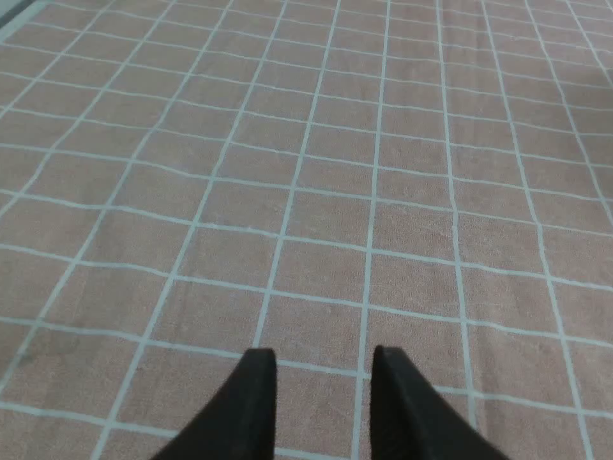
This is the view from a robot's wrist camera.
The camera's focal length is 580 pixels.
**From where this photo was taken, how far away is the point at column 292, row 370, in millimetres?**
248

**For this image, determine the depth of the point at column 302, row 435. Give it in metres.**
0.226

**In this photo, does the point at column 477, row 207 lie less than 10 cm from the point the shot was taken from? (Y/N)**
N

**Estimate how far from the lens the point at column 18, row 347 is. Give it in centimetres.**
24.2

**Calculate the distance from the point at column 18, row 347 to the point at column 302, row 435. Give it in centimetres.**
12.4

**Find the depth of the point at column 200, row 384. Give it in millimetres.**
238

